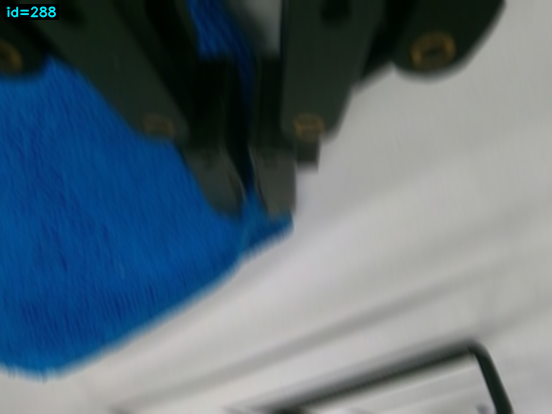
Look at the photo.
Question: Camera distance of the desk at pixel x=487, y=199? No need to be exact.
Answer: 11 centimetres

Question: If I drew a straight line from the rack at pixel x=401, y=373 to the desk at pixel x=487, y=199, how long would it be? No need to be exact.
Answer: 7 centimetres

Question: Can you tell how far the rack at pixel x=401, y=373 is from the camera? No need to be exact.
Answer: 14 centimetres

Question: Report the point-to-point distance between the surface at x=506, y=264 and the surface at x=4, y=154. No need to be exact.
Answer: 15 centimetres

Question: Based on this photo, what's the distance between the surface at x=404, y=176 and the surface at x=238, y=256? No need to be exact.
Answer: 5 centimetres

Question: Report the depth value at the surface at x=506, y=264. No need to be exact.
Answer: 11 centimetres

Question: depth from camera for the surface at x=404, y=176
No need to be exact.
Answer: 11 centimetres

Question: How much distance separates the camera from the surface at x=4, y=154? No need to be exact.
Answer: 11 centimetres

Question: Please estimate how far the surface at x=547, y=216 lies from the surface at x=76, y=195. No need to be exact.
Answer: 14 centimetres

